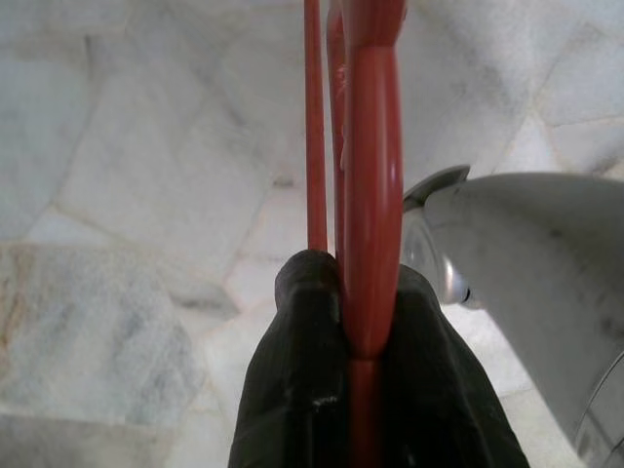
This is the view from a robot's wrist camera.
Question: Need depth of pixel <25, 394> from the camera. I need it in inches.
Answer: approximately 29.0 in

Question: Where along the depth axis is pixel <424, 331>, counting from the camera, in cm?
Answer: approximately 6.3 cm

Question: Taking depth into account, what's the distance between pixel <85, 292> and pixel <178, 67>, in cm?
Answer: approximately 41.8 cm

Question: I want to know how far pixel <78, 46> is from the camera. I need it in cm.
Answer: approximately 63.8 cm

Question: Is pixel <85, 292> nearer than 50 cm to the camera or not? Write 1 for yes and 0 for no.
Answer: 0

